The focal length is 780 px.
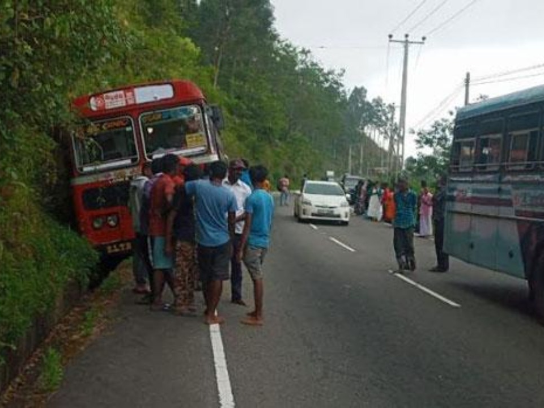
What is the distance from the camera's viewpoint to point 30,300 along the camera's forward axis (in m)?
6.88

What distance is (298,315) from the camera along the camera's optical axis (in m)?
9.41

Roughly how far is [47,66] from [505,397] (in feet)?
14.4

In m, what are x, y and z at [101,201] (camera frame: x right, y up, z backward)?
(-2.46, 0.04, -11.14)

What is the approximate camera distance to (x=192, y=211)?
29.0 ft

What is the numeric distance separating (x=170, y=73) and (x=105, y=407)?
855 inches

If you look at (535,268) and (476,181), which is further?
(476,181)

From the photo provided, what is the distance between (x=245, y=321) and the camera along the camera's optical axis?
8.75 metres

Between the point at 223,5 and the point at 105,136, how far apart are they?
44497 mm

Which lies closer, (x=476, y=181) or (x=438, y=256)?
(x=476, y=181)

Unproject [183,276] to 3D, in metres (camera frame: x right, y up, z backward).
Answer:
(-1.02, -0.84, -8.90)

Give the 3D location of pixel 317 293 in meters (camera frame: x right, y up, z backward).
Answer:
(0.65, -1.29, -11.17)

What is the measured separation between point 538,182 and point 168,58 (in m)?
18.0

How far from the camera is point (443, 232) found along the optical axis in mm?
13736

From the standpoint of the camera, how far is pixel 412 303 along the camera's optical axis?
419 inches

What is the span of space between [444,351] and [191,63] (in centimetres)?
3128

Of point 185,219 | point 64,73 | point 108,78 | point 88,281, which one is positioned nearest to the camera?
point 64,73

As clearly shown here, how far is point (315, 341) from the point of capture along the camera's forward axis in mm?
8069

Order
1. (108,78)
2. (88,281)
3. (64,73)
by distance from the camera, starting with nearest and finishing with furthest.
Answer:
(64,73) → (88,281) → (108,78)

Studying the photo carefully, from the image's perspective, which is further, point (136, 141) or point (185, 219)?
point (136, 141)

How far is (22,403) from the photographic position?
5.78 meters

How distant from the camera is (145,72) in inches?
747

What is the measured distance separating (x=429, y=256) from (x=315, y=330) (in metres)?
9.69
